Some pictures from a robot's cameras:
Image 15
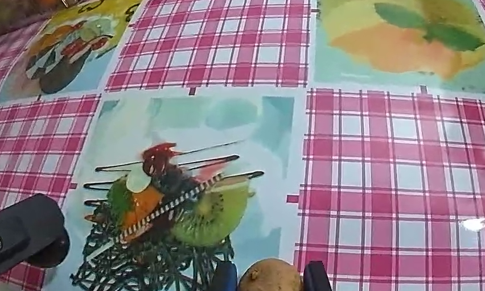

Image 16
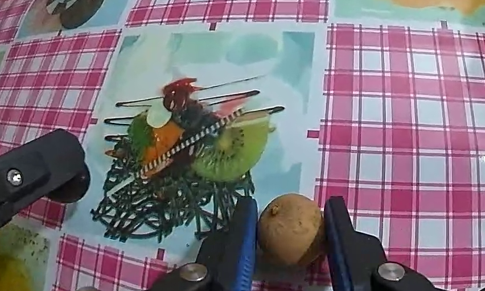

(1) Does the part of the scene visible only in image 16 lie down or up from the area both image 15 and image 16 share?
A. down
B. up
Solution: A
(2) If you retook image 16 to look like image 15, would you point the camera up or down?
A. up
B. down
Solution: A
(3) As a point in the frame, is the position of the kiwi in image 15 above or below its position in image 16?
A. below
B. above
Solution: A
